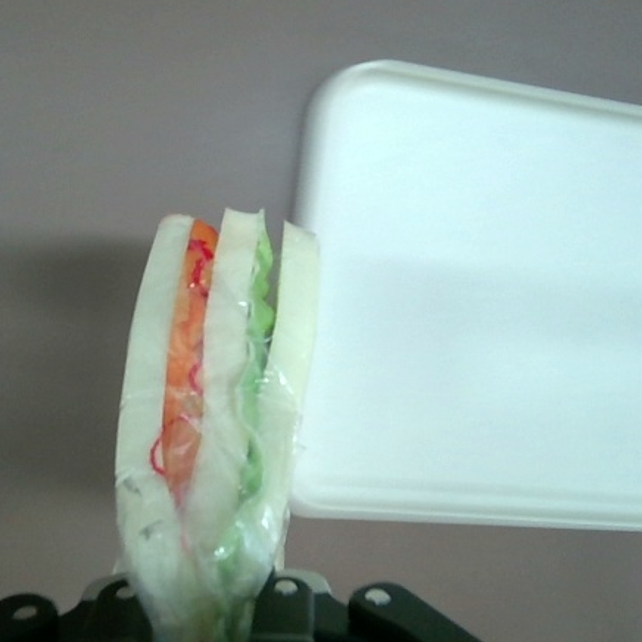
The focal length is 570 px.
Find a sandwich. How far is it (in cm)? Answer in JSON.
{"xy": [212, 430], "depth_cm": 12.5}
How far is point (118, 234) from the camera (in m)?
0.32
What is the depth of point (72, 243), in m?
0.32
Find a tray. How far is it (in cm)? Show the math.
Position in the image: (520, 298)
Opposite edges: (518, 524), (536, 90)
Size in the image = sqrt((536 - 518)**2 + (524 - 90)**2) = 434 px
Actual size ~ 27.7 cm
Depth = focal length * actual size / size in the image = 570 * 27.7 / 434 = 36.4 cm
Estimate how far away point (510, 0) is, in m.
0.32
